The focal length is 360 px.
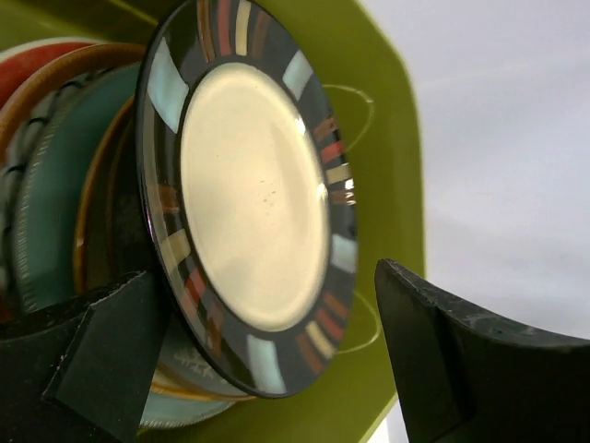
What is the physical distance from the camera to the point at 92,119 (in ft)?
0.52

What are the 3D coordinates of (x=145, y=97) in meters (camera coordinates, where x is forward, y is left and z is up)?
(0.131, 0.052, 0.046)

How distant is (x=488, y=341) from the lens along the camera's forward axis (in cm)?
6.5

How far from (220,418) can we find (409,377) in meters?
0.16

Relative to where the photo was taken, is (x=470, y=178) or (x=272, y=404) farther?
(x=470, y=178)

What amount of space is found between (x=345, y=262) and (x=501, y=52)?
35.1cm

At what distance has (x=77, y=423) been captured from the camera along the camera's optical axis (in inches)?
3.25

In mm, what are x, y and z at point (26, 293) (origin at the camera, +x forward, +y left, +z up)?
(123, 90, -24)

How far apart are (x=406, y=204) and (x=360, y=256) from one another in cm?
7.1

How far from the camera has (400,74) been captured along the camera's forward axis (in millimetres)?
314

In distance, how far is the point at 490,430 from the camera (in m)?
0.07

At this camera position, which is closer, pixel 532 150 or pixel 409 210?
pixel 409 210

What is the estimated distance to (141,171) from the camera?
12.6 cm

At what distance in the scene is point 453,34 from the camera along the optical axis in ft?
1.46

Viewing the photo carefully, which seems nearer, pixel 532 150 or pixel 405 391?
pixel 405 391

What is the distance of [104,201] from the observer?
5.89 inches

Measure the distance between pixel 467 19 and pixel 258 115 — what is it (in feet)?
1.21
